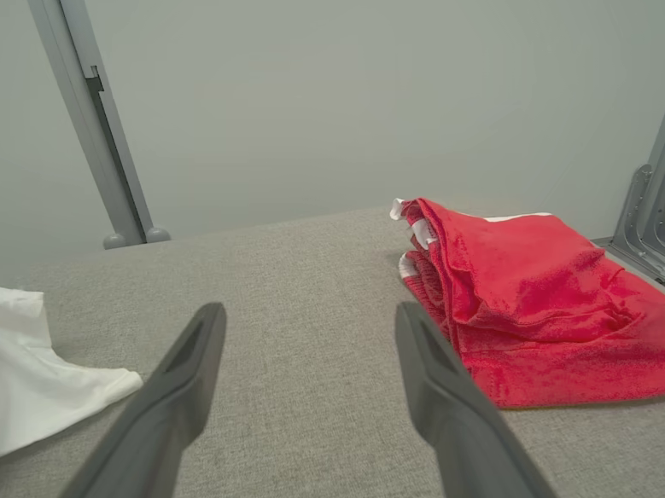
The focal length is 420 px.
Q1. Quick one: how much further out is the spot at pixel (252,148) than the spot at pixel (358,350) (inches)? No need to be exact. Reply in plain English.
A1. I'd say 18 inches.

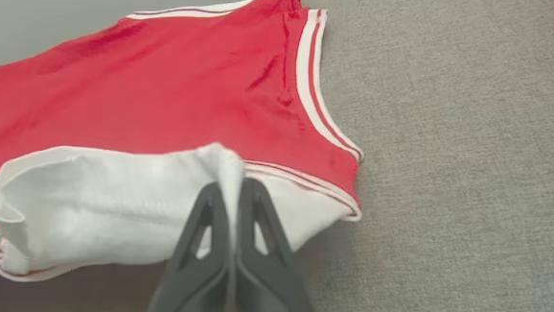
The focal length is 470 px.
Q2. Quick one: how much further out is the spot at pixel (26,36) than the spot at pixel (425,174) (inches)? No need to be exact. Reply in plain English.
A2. I'd say 24 inches.

